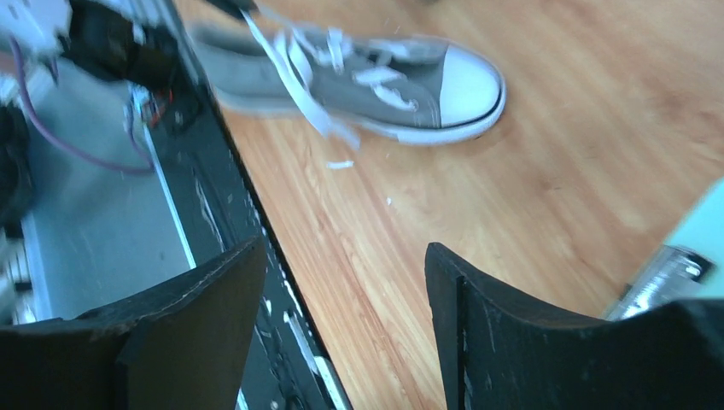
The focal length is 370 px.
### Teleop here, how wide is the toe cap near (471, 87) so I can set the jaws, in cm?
Approximately 4.6 centimetres

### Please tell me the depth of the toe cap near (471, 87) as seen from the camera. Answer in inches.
Approximately 11.7 inches

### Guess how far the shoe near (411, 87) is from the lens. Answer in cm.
Approximately 29.2 centimetres

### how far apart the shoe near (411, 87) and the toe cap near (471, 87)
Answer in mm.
Approximately 51 millimetres

